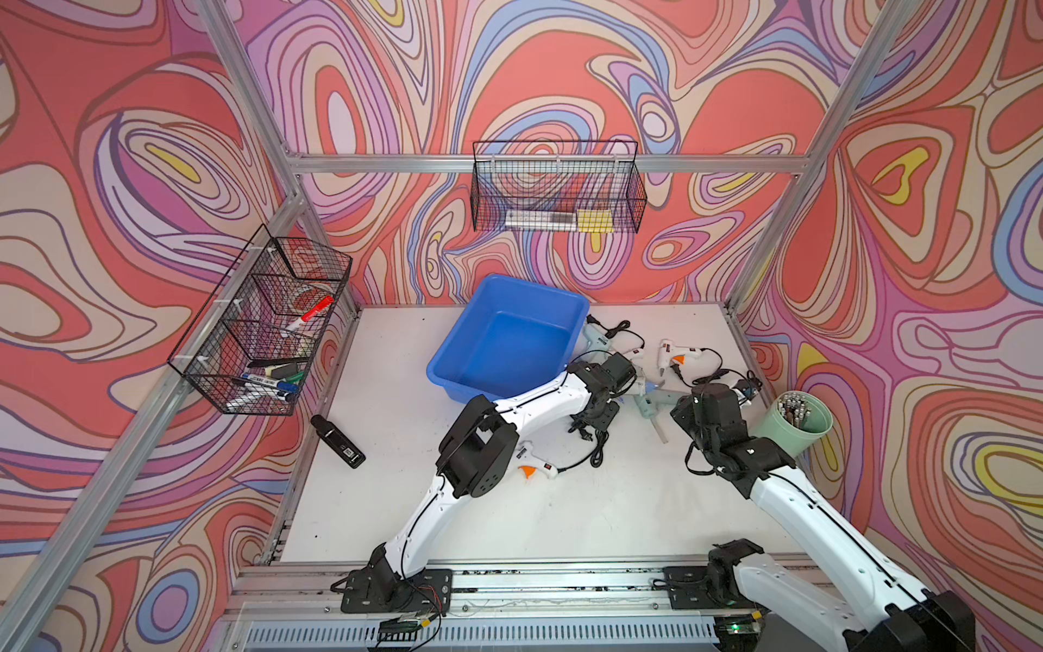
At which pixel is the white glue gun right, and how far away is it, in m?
(697, 363), 1.090 m
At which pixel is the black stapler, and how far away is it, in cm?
(354, 458), 89.1 cm
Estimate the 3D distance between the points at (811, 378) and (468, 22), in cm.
105.6
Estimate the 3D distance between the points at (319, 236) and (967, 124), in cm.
128.1
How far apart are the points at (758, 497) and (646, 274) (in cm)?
76.7
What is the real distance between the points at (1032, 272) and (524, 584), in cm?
90.4
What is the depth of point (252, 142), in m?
0.824
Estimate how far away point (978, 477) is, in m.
0.591
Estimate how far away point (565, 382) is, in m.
0.668
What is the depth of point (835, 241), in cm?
85.7
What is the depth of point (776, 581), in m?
0.576
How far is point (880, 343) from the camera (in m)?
0.750
